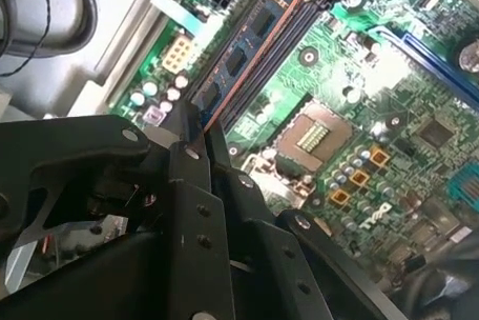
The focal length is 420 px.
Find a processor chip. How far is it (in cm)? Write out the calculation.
Position in the image: (318, 132)
Edges: (294, 161), (334, 113)
Size in pixels = √((334 − 294)² + (161 − 113)²) = 62 px
Actual size ≈ 3.9 cm
Distance = focal length × actual size ÷ size in pixels = 420 × 3.9 ÷ 62 = 26.4 cm
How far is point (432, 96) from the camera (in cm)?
25.7
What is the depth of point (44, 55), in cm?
24.3
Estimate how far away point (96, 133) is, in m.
0.10
